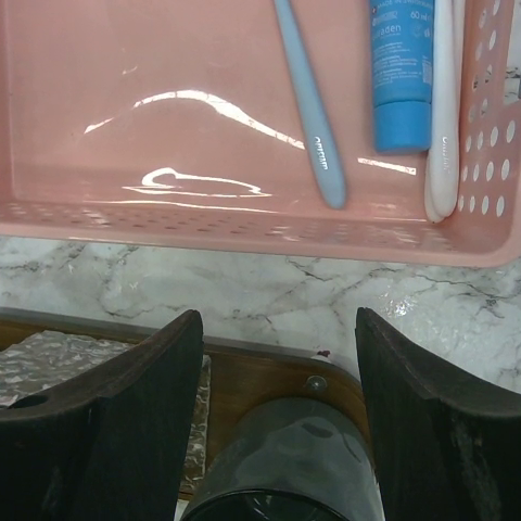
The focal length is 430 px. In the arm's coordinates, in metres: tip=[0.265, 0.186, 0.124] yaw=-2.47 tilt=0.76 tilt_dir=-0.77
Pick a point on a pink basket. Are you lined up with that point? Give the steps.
Pink basket: at (116, 119)
Spot straight below the gripper: (308, 274)
Offset right in the picture ≈ -0.113 m
Offset up in the picture ≈ 0.094 m
Picture right, in the arm's axes = (cos(yaw), sin(yaw)) = (cos(-2.47), sin(-2.47)) = (-0.783, -0.622)
Picture up, in the arm's axes = (-sin(yaw), cos(yaw)) = (0.622, -0.783)
Move = offset right × picture right + offset up × picture up = -0.113 × (-0.783, -0.622) + 0.094 × (0.622, -0.783) = (0.147, -0.003) m
Goal = tip + move = (0.265, 0.186) + (0.147, -0.003) = (0.412, 0.183) m
Distance to move = √(0.147² + (-0.003)²) = 0.147 m
Lined up (within 0.02 m)? 0.147 ≥ 0.02, so no
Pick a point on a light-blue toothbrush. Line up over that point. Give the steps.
Light-blue toothbrush: at (325, 156)
Spot straight below the gripper: (308, 274)
Offset right in the picture ≈ 0.012 m
Offset up in the picture ≈ 0.066 m
Picture right, in the arm's axes = (cos(yaw), sin(yaw)) = (cos(-2.47), sin(-2.47)) = (-0.783, -0.622)
Picture up, in the arm's axes = (-sin(yaw), cos(yaw)) = (0.622, -0.783)
Move = offset right × picture right + offset up × picture up = 0.012 × (-0.783, -0.622) + 0.066 × (0.622, -0.783) = (0.032, -0.059) m
Goal = tip + move = (0.265, 0.186) + (0.032, -0.059) = (0.297, 0.127) m
Distance to move = √(0.032² + (-0.059)²) = 0.067 m
Already lined up (within 0.02 m)? 0.067 ≥ 0.02, so no
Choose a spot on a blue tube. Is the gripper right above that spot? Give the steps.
Blue tube: at (402, 22)
Spot straight below the gripper: (308, 274)
Offset right in the picture ≈ 0.050 m
Offset up in the picture ≈ 0.127 m
Picture right, in the arm's axes = (cos(yaw), sin(yaw)) = (cos(-2.47), sin(-2.47)) = (-0.783, -0.622)
Picture up, in the arm's axes = (-sin(yaw), cos(yaw)) = (0.622, -0.783)
Move = offset right × picture right + offset up × picture up = 0.050 × (-0.783, -0.622) + 0.127 × (0.622, -0.783) = (0.040, -0.131) m
Goal = tip + move = (0.265, 0.186) + (0.040, -0.131) = (0.305, 0.055) m
Distance to move = √(0.040² + (-0.131)²) = 0.137 m
Lined up (within 0.02 m)? 0.137 ≥ 0.02, so no
